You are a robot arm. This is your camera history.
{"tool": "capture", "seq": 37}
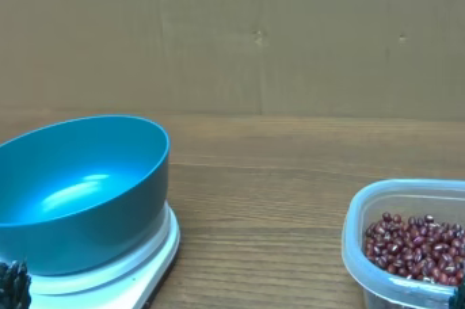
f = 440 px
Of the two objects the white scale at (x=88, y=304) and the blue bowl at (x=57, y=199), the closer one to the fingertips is the white scale.
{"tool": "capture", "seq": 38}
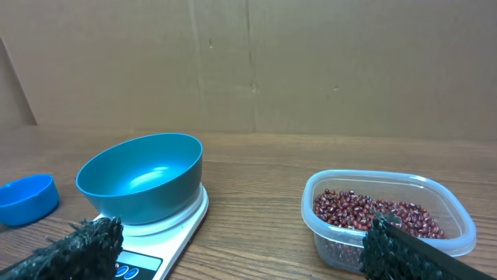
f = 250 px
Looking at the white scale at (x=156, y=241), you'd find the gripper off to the right in this shot.
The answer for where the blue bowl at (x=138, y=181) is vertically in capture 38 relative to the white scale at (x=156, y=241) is up.
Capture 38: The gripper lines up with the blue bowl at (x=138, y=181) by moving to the left.
